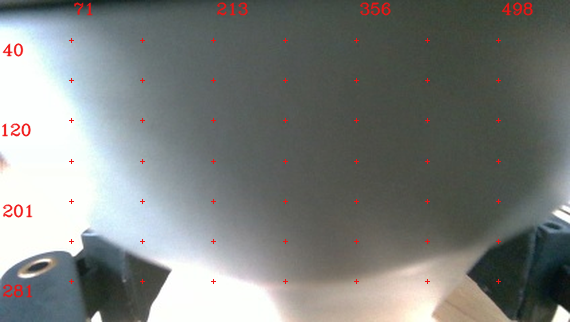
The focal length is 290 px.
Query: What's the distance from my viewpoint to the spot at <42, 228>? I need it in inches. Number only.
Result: 7.3
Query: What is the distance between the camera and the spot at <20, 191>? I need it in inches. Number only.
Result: 8.3
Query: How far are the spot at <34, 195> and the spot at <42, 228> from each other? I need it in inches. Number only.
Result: 1.5
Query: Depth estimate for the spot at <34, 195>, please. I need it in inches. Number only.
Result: 8.1
